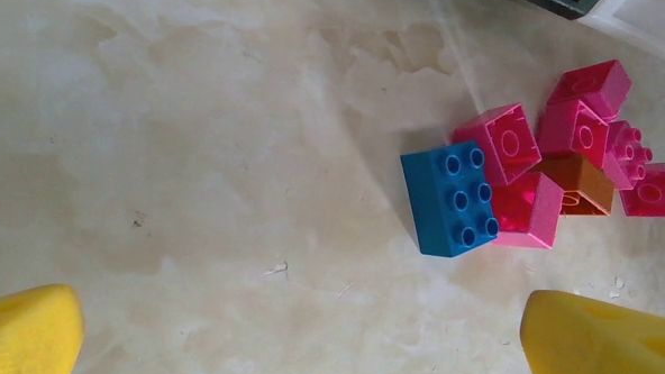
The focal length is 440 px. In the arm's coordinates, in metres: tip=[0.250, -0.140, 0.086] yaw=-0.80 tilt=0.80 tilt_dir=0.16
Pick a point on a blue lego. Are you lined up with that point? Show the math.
Blue lego: pixel (452, 198)
Spot straight below the gripper: (195, 275)
Error right in the picture ≈ 0.104 m
Error up in the picture ≈ 0.029 m
Picture right, in the arm's axes = (cos(yaw), sin(yaw)) = (cos(-0.80), sin(-0.80)) = (0.697, -0.717)
Picture up, in the arm's axes = (-sin(yaw), cos(yaw)) = (0.717, 0.697)
Move = error right × picture right + error up × picture up = 0.104 × (0.697, -0.717) + 0.029 × (0.717, 0.697) = (0.093, -0.054) m
Goal = tip + move = (0.250, -0.140) + (0.093, -0.054) = (0.343, -0.194) m
Length of the move = √(0.093² + (-0.054)²) = 0.108 m
Lined up (within 0.02 m)? 0.108 ≥ 0.02, so no
